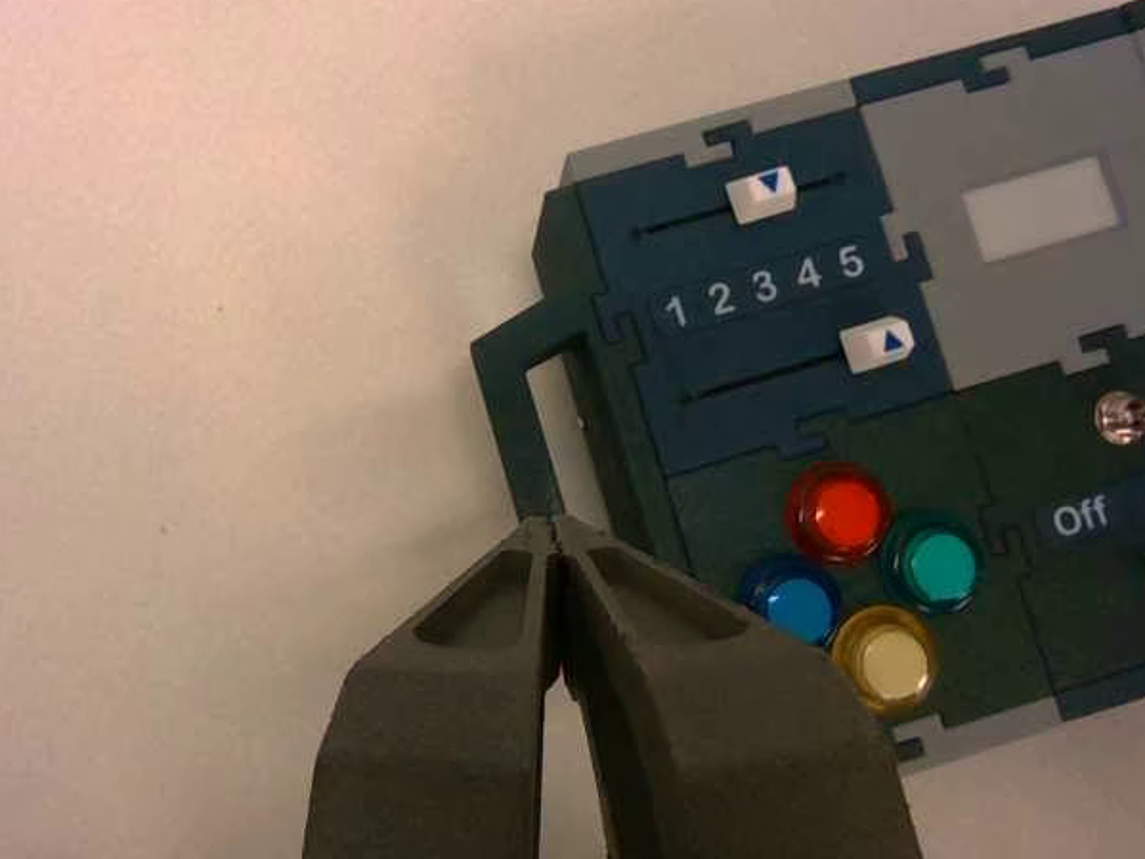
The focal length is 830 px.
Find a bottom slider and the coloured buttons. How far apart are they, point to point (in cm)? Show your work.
Bottom slider: at (880, 345), depth ≈ 25.1 cm
Coloured buttons: at (843, 515), depth ≈ 25.2 cm
Difference across the image ≈ 5.3 cm
Depth difference = 25.2 − 25.1 = 0.1 cm
Distance = √(difference across the image² + depth difference²) = √(5.3² + 0.1²) = 5.3 cm
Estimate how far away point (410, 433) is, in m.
0.347
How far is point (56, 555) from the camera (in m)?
0.340
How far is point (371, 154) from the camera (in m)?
0.356
